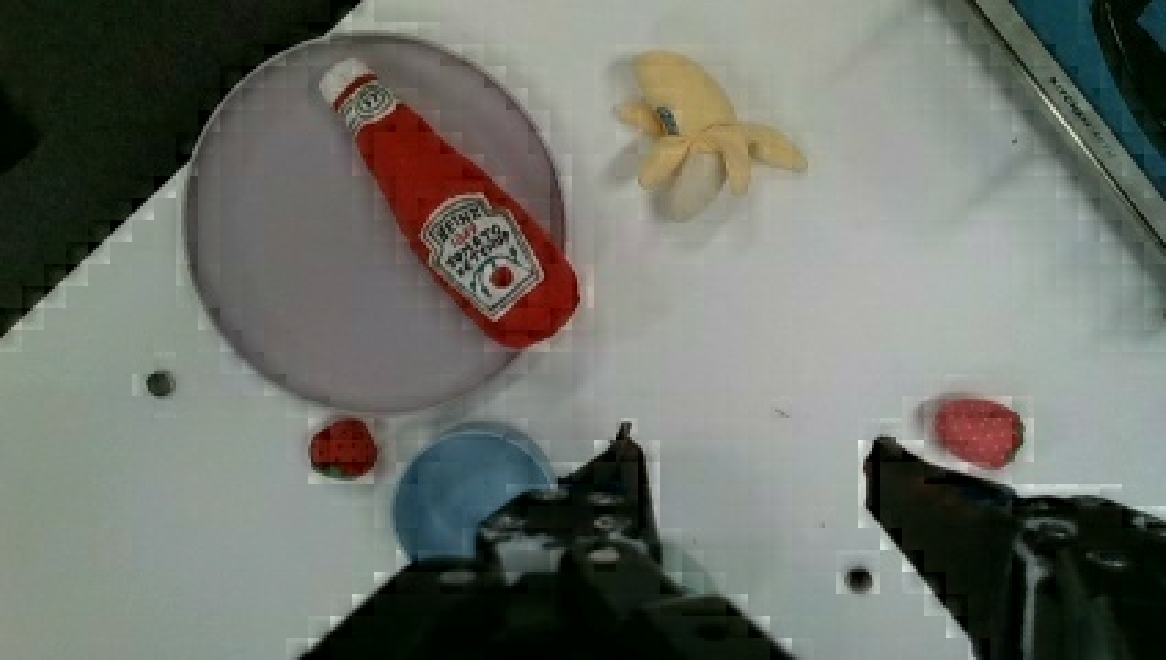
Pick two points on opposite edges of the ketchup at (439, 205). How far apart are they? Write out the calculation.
True size ≈ 22.1 cm
Edge pixels: (319, 85), (560, 326)
Size in the image = √((560 - 319)² + (326 - 85)²) = 341 px
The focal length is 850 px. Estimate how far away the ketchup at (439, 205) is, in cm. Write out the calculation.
Depth = focal length × true size / size in the image = 850 × 22.1 / 341 = 55.1 cm
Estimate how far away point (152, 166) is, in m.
1.166
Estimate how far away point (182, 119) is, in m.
1.167
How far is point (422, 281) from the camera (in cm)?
56.6
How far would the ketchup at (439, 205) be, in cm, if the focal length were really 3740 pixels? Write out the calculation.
Depth = focal length × true size / size in the image = 3740 × 22.1 / 341 = 242.4 cm
